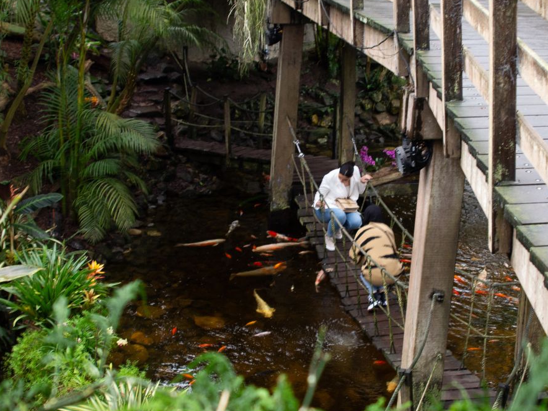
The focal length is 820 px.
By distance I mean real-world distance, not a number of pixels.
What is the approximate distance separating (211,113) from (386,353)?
741 centimetres

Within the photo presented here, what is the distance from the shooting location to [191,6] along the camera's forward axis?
13254mm

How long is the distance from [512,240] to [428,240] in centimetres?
214

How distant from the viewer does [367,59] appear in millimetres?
13763

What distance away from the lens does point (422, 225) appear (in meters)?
5.26

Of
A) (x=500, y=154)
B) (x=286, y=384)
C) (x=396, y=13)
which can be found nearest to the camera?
(x=286, y=384)

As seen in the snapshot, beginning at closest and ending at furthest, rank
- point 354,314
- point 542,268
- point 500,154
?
point 542,268, point 500,154, point 354,314

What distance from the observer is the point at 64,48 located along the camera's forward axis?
9.37 m

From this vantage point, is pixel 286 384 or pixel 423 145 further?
pixel 423 145

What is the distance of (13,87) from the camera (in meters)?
10.7

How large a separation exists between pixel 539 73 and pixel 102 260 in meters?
7.07

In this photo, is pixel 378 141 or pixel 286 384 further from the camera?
pixel 378 141

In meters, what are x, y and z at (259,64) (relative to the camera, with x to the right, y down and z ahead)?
(-0.24, -2.36, 13.87)

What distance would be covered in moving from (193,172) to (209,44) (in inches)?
79.6

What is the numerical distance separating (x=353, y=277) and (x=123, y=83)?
5926 millimetres

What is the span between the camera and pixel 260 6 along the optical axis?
697cm

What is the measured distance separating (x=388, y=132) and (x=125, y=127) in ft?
17.1

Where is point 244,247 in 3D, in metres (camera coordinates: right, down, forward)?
(-0.33, 0.48, 9.43)

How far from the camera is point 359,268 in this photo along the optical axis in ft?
23.8

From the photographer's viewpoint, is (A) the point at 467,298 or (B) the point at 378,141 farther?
(B) the point at 378,141

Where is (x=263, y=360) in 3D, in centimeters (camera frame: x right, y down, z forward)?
(-9, 131, 694)

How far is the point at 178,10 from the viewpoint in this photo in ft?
40.5

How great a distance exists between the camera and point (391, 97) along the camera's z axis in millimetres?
13716
